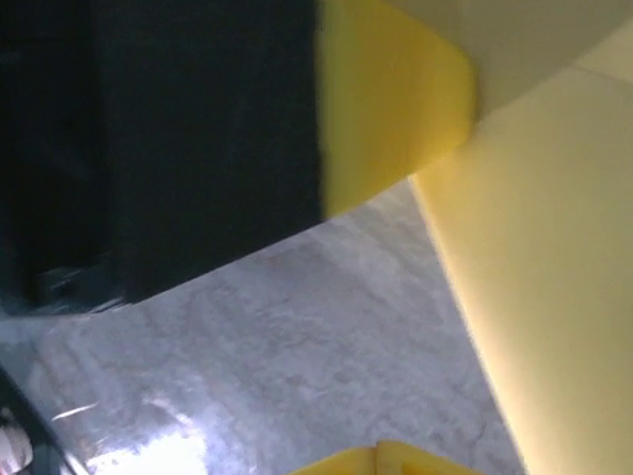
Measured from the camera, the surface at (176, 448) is 8.9 inches away.
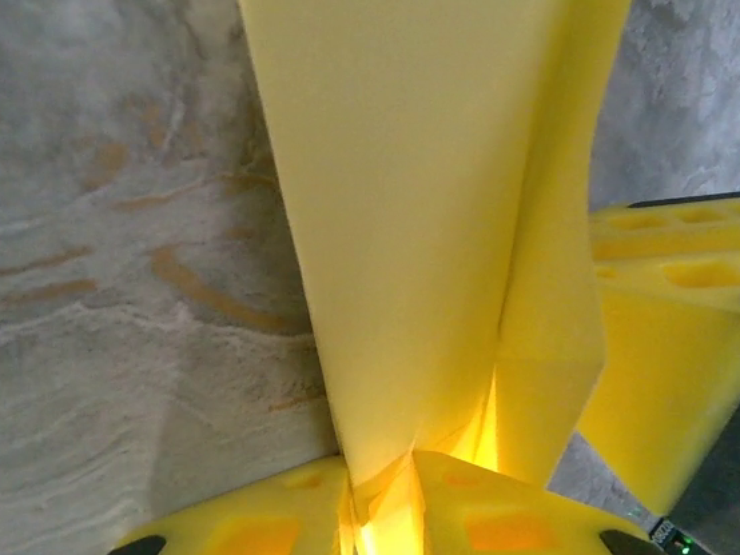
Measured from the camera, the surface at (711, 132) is 6.4 inches away.
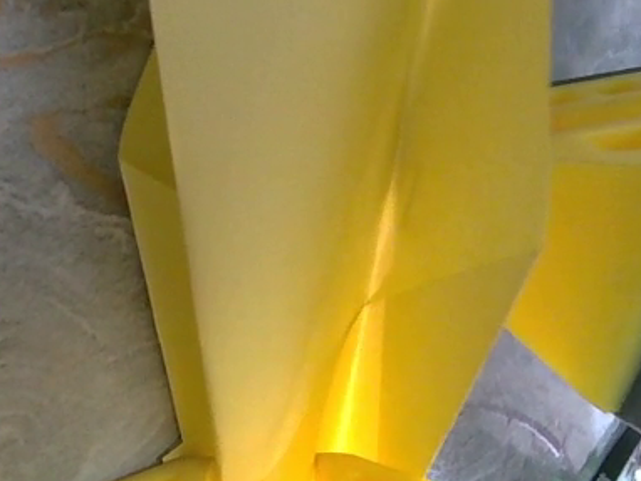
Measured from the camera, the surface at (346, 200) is 3.8 inches away.
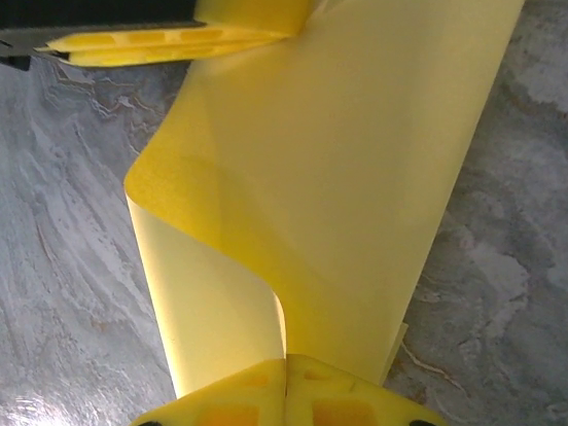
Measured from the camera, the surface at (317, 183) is 3.9 inches away.
